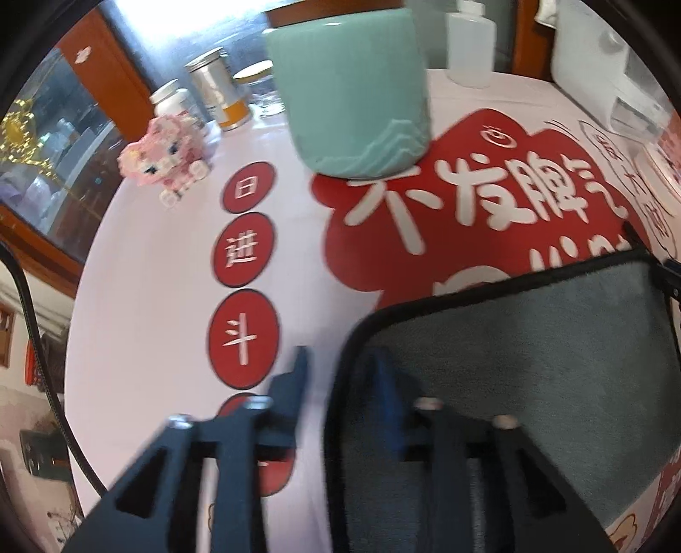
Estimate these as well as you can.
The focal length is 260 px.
Who's closer to the camera, the red-and-white printed tablecloth seen at <149, 297> or the mint ceramic jar seen at <353, 94>?
=> The mint ceramic jar
Which is nearer to us in this shot, the pink block toy seen at <164, 159> or the grey towel seen at <532, 362>?
=> The grey towel
What distance separates the surface at <404, 335> from the camera? Roughly is fine. Don't use digits.
=> Thirteen centimetres
Given 10 centimetres, is the surface at <160, 143> nearer the camera than that?
=> No
Depth-wise, which is further back, the surface at <434, 325> or the surface at <360, 173>?
=> The surface at <360, 173>
